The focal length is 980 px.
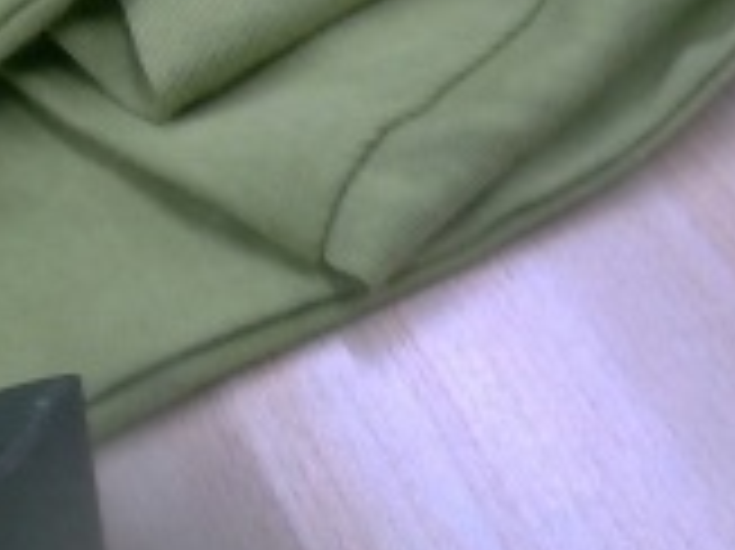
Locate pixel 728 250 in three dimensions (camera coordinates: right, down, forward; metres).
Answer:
(0.042, -0.003, 0.110)

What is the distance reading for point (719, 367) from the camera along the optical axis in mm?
103

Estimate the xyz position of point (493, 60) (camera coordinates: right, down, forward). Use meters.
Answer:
(0.015, -0.025, 0.115)

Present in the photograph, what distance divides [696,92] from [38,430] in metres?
0.082

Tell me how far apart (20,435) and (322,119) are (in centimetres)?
5.1

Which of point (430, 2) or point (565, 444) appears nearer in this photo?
point (565, 444)

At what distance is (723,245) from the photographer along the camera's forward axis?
0.111 metres

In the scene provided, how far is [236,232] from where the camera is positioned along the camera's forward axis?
117 millimetres

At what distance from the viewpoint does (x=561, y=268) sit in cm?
11.2

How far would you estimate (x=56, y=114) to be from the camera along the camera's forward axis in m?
0.123

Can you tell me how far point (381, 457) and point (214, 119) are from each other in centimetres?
4.3

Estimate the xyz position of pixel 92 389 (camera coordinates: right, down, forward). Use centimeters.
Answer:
(-2.9, 1.3, 10.8)

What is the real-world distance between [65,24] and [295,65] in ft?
0.088

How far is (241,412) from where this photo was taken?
4.19 inches

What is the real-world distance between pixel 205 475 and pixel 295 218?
2.9 centimetres

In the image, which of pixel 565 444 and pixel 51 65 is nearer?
pixel 565 444

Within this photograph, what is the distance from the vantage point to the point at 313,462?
10.3cm

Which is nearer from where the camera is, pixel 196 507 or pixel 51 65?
pixel 196 507

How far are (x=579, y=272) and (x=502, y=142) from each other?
1.7 cm

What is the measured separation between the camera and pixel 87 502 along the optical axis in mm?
85

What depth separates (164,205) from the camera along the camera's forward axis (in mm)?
120
